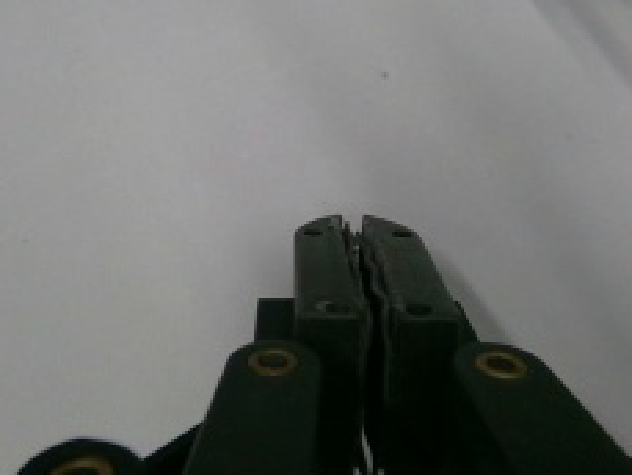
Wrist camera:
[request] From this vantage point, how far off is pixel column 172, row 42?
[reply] 125 millimeters
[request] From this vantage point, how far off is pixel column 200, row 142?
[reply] 119 millimeters
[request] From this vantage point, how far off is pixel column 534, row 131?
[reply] 117 millimeters
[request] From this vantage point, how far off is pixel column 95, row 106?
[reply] 122 millimeters
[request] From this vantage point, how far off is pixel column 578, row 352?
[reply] 107 millimeters
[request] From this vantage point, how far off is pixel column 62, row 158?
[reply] 120 millimeters
